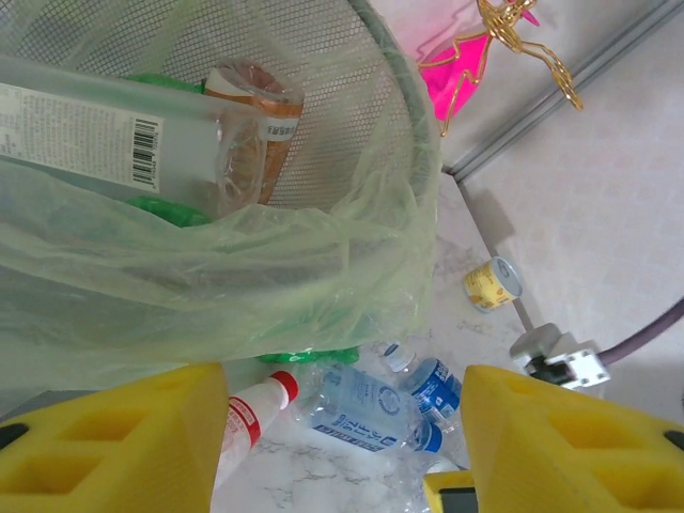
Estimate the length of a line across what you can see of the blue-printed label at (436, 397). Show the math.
Real span ≈ 5.4 cm
Opposite edges: (424, 415), (453, 376)
Span in pixels = √((453 - 424)² + (415 - 376)²) = 49 px
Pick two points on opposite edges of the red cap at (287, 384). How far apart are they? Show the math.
Real span ≈ 2.8 cm
Opposite edges: (278, 371), (296, 396)
Span in pixels = √((296 - 278)² + (396 - 371)²) = 31 px
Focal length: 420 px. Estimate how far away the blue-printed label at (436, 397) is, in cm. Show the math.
Distance from the camera = focal length × real span / span in pixels = 420 × 5.4 / 49 = 46.3 cm
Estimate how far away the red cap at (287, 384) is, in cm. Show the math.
Distance from the camera = focal length × real span / span in pixels = 420 × 2.8 / 31 = 37.9 cm
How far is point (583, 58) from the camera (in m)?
0.74
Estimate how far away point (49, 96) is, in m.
0.19
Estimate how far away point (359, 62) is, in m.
0.25
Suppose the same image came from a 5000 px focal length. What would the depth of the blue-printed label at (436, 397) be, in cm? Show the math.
Distance from the camera = focal length × real span / span in pixels = 5000 × 5.4 / 49 = 551.0 cm
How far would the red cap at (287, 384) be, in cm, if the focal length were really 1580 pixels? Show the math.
Distance from the camera = focal length × real span / span in pixels = 1580 × 2.8 / 31 = 142.7 cm
